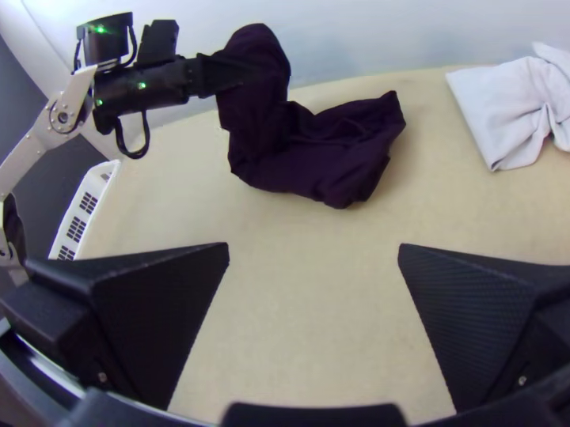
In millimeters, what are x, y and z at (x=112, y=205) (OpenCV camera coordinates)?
(-523, -9, 704)

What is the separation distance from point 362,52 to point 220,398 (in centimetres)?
71.6

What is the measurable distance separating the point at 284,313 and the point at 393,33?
58.3 cm

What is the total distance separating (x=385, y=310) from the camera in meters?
0.264

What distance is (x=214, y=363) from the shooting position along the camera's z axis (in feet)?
1.060

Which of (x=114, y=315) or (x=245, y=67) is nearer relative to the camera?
(x=114, y=315)

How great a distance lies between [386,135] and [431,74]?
0.691ft

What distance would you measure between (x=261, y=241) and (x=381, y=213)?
0.170m

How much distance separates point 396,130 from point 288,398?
363 millimetres

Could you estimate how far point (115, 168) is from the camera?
0.806 metres

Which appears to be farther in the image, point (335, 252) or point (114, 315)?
point (335, 252)

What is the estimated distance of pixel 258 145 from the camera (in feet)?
1.185

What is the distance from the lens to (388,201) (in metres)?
0.324

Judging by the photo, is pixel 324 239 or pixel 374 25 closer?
pixel 324 239

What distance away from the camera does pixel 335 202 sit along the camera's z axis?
0.321 meters

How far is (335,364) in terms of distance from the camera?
26.0cm

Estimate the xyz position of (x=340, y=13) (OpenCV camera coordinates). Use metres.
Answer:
(0.111, -0.429, 0.461)

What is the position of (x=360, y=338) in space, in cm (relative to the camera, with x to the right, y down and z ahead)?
(7.7, 13.6, 26.2)

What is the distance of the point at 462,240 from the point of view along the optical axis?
0.255 metres

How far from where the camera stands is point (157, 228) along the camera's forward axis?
527 mm

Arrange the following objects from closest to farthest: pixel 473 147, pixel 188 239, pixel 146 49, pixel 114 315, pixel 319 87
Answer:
1. pixel 114 315
2. pixel 146 49
3. pixel 473 147
4. pixel 188 239
5. pixel 319 87

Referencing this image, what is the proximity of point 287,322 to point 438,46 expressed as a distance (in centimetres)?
61.5

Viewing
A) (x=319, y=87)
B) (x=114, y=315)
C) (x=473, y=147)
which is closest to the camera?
(x=114, y=315)
